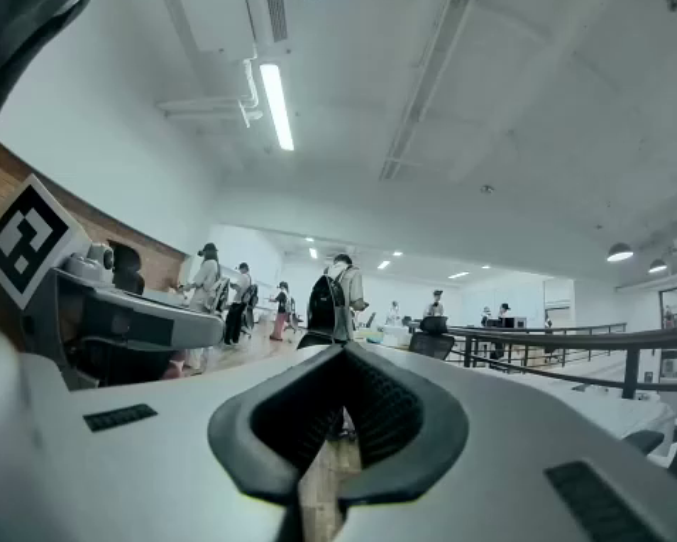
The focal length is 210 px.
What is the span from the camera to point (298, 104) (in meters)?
2.32

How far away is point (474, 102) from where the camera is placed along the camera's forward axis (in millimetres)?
1855

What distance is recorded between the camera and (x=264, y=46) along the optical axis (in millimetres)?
1472

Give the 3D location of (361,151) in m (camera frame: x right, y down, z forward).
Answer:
(0.356, -1.909, 3.071)

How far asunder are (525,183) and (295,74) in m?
4.28

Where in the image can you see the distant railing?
(561,335)

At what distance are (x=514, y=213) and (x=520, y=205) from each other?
0.947ft

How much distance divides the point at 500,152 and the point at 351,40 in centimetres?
270.5

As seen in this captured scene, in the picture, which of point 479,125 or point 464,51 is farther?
point 479,125

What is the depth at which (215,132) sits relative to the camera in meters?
2.69

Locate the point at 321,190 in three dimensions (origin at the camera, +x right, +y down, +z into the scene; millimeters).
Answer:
(-315, -1426, 3642)

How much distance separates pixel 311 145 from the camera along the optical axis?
3.10m

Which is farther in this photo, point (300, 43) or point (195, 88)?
point (195, 88)

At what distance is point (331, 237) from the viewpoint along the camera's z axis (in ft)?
11.84

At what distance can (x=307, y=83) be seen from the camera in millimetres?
1976

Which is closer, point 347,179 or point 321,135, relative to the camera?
point 321,135

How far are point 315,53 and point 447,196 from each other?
3.24m

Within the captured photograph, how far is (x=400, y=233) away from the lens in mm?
3613
